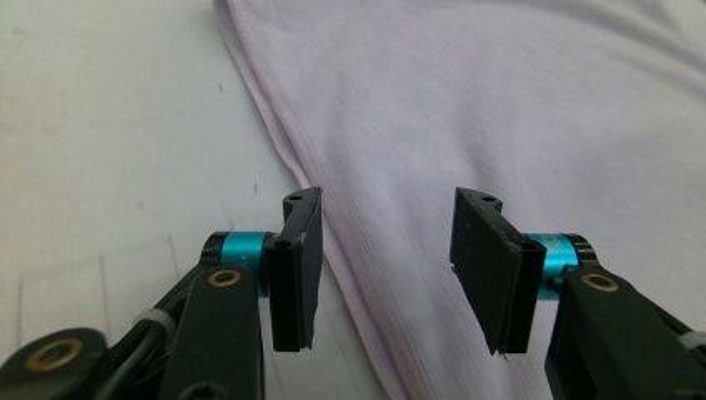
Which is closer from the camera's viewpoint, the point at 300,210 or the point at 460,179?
the point at 300,210

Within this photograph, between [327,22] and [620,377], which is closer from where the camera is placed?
[620,377]

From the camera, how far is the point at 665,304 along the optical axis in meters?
0.147

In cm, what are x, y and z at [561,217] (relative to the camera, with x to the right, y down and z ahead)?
(9.5, 0.8, 16.4)

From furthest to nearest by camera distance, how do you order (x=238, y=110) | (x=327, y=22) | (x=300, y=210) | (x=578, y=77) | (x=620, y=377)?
(x=578, y=77)
(x=327, y=22)
(x=238, y=110)
(x=300, y=210)
(x=620, y=377)

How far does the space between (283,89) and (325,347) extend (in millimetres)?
117

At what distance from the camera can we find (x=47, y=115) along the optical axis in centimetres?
13.5

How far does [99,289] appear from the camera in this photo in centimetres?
10.6

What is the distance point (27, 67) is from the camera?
146 mm

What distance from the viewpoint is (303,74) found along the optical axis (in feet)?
0.591

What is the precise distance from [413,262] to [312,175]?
0.172 ft

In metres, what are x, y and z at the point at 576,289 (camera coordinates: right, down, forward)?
(0.041, 0.016, 0.066)

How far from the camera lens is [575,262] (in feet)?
0.253

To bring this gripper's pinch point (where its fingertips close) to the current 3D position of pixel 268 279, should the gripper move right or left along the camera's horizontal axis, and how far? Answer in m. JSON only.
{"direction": "left", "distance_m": 0.027}

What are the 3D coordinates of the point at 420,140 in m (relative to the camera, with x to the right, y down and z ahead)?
(0.032, -0.028, 0.171)

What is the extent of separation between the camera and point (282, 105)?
16.5 centimetres

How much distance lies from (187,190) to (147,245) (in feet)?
0.078

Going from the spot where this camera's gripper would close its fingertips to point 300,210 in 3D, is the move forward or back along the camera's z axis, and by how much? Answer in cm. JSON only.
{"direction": "back", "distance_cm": 2.7}

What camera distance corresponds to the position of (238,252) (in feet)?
0.254

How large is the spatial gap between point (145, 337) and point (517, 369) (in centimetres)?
10.9

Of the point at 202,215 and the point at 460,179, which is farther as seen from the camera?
the point at 460,179

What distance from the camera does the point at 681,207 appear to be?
0.610 ft

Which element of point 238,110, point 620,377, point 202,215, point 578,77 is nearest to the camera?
point 620,377

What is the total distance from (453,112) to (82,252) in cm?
16.9

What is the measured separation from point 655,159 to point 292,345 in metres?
0.233

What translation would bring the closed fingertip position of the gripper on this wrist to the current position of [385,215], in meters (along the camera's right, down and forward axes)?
(0.003, -0.001, 0.030)

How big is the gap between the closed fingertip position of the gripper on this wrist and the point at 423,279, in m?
0.032
